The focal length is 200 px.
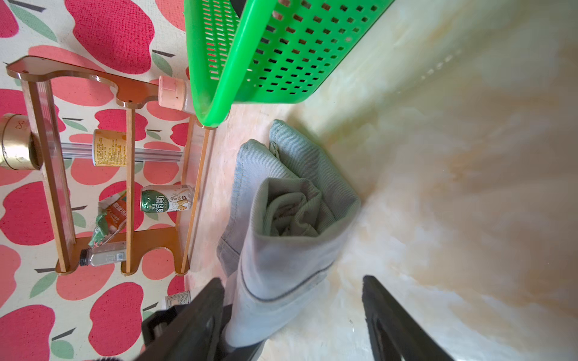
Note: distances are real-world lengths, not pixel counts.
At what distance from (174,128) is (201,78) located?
65.6 centimetres

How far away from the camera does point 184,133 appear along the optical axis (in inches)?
30.75

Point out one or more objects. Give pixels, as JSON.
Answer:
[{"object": "light blue denim skirt", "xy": [290, 212]}]

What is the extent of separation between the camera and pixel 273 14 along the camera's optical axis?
10.9 centimetres

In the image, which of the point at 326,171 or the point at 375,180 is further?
the point at 326,171

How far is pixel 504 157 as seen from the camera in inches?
3.74

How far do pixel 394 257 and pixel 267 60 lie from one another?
14.7 centimetres

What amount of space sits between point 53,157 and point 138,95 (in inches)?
8.79

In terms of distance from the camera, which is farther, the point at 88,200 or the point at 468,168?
the point at 88,200

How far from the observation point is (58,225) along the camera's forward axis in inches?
18.69

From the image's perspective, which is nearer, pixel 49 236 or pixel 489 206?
pixel 489 206

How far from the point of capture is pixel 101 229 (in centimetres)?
46.4

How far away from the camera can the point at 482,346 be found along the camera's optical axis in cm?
10.0

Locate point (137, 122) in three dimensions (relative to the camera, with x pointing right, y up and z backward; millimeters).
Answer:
(-513, 167, -681)

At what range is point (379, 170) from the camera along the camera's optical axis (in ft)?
0.47

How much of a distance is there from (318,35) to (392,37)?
53mm

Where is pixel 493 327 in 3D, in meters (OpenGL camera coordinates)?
(0.098, -0.068, -0.097)

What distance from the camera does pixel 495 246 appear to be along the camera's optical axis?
0.10 m
